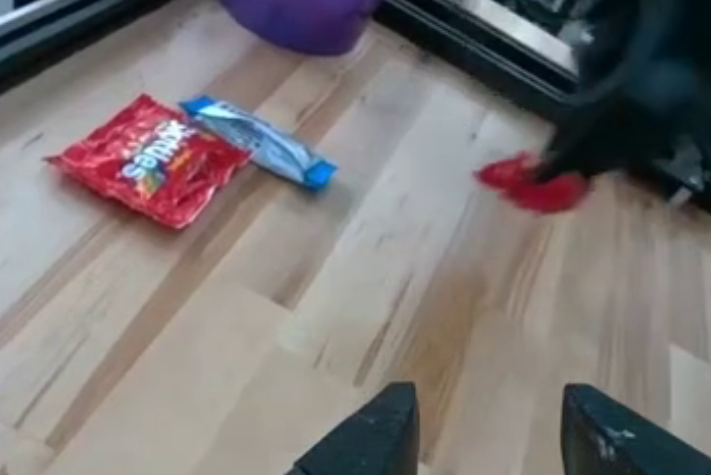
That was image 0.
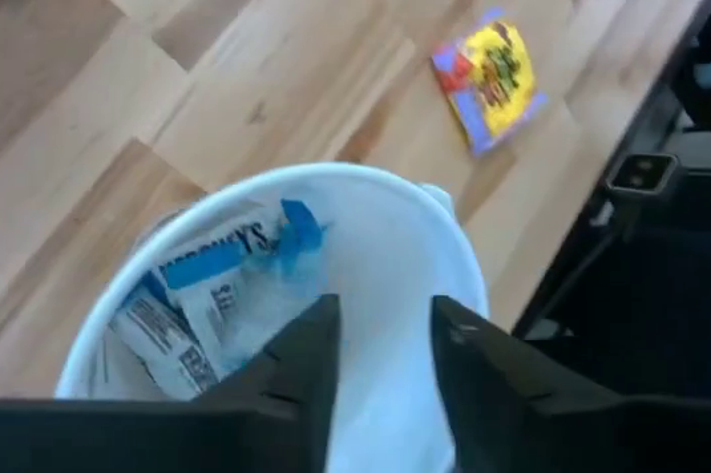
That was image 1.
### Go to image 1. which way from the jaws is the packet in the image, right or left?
Right

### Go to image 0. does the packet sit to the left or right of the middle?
Right

